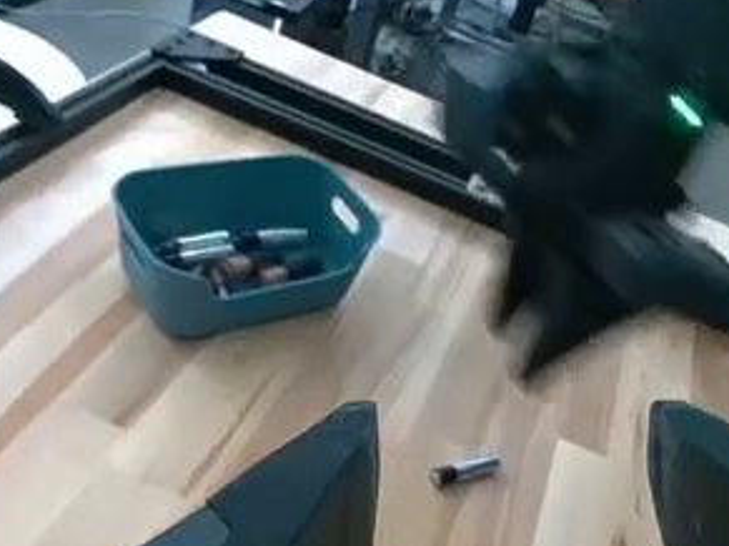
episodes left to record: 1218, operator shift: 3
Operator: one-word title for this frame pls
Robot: Workbench
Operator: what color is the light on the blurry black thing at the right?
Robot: The light is green.
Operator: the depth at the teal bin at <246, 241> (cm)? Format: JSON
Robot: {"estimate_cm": 56.8}
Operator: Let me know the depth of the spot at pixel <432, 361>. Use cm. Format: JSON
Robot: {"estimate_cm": 53.6}
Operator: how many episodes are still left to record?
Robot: 1218 episodes
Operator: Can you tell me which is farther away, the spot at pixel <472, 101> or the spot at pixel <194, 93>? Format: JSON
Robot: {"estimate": "spot at pixel <194, 93>"}
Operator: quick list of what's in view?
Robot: bin, batteries, wooden tabletop, black frame, robot grippers
